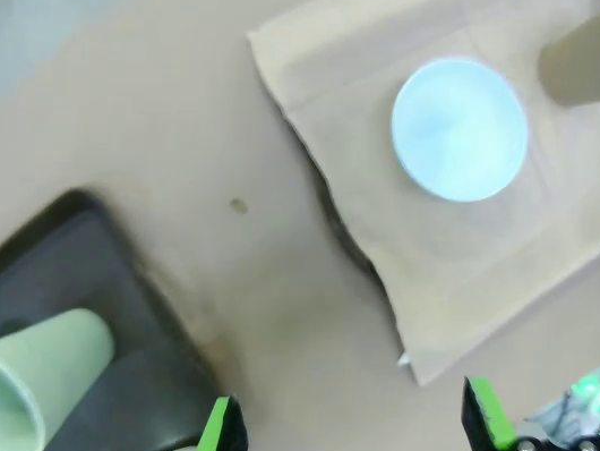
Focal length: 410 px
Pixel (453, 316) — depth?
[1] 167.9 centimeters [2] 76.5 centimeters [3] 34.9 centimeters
[3] 34.9 centimeters
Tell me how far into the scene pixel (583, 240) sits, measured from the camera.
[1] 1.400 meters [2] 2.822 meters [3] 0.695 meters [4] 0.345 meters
[4] 0.345 meters
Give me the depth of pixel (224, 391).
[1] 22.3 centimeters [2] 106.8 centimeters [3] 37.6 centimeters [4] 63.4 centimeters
[3] 37.6 centimeters
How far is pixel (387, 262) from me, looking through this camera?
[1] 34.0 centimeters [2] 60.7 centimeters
[1] 34.0 centimeters
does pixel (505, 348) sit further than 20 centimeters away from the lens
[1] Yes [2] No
[1] Yes
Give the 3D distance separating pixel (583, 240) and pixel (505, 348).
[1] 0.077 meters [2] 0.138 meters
[2] 0.138 meters
